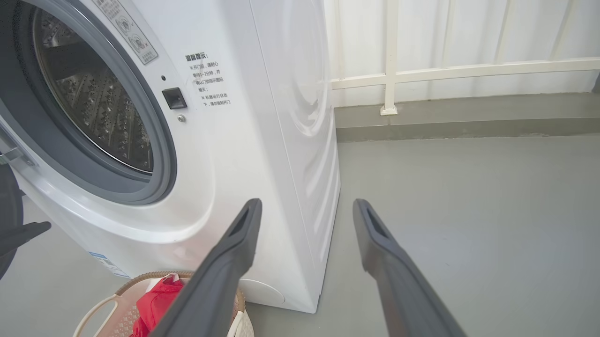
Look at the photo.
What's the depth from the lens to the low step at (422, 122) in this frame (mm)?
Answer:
About 852 mm
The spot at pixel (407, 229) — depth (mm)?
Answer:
About 581 mm
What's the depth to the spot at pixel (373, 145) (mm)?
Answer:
About 941 mm
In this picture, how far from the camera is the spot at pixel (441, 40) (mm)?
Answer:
About 809 mm
